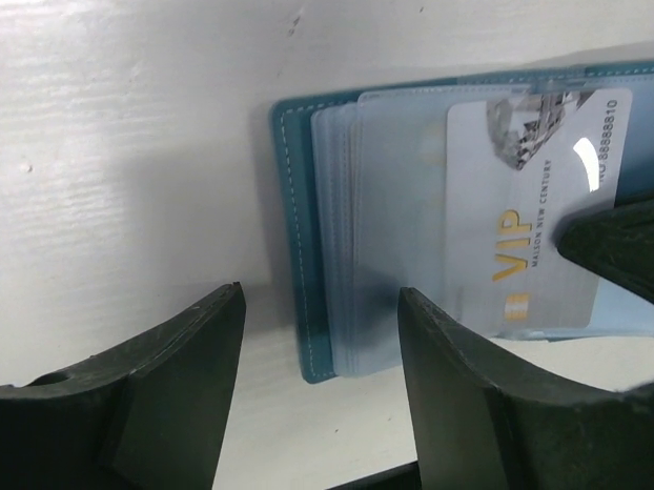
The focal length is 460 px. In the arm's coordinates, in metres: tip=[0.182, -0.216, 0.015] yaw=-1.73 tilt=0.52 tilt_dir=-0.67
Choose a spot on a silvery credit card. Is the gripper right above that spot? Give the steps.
Silvery credit card: pixel (535, 145)
Spot straight below the gripper: (320, 290)
Error right in the picture ≈ 0.066 m
Error up in the picture ≈ 0.046 m
Picture right, in the arm's axes = (cos(yaw), sin(yaw)) = (cos(-1.73), sin(-1.73)) = (-0.159, -0.987)
Picture up, in the arm's axes = (-sin(yaw), cos(yaw)) = (0.987, -0.159)
Move = error right × picture right + error up × picture up = 0.066 × (-0.159, -0.987) + 0.046 × (0.987, -0.159) = (0.035, -0.072) m
Target = tip + move = (0.182, -0.216) + (0.035, -0.072) = (0.217, -0.288) m
Length of the move = √(0.035² + (-0.072)²) = 0.080 m
Lined up (within 0.02 m)? 0.080 ≥ 0.02, so no
